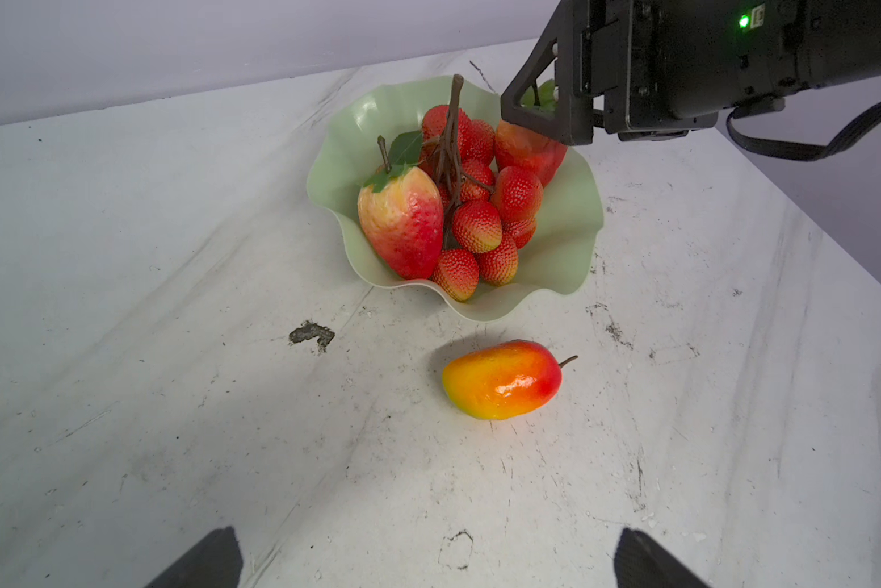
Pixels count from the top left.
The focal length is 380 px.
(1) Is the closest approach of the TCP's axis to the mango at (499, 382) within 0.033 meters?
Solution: no
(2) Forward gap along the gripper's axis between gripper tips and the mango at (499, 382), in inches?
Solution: around 5.8 inches
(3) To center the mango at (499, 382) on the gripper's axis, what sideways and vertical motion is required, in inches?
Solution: 1.8 inches right, 1.9 inches down
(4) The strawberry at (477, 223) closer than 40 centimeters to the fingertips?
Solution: yes
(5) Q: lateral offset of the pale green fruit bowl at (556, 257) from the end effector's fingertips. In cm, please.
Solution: 10.1 centimeters right
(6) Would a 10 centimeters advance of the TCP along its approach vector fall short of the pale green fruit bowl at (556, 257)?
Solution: yes
